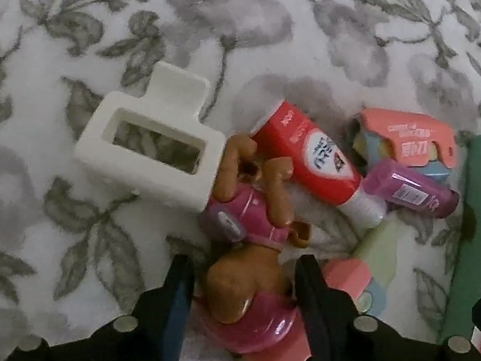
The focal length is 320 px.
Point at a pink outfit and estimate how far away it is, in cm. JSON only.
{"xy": [241, 219], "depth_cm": 12.0}
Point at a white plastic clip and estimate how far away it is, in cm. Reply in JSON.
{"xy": [174, 99], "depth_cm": 12.1}
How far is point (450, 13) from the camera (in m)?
0.206
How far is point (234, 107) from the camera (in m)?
0.152
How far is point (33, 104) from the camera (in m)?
0.127
